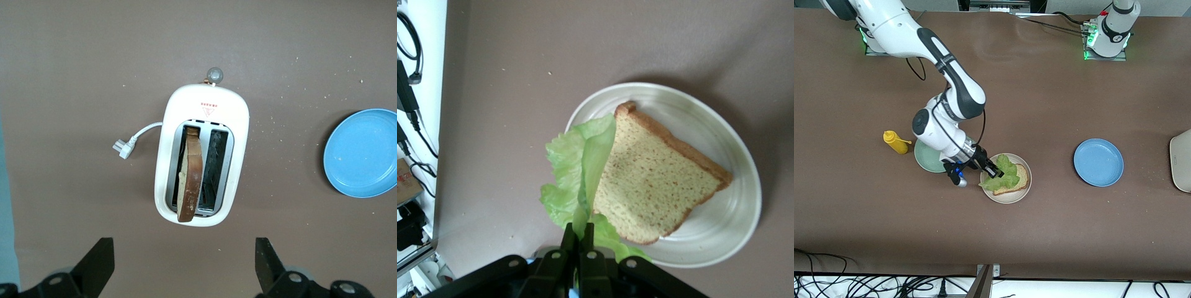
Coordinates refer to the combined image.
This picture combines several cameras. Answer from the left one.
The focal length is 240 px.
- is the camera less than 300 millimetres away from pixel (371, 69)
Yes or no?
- no
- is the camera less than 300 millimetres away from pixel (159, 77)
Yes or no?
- no
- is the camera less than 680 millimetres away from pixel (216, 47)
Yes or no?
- yes
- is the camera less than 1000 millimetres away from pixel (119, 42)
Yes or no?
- yes
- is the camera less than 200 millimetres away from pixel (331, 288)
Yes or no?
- yes
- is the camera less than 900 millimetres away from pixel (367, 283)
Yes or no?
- yes
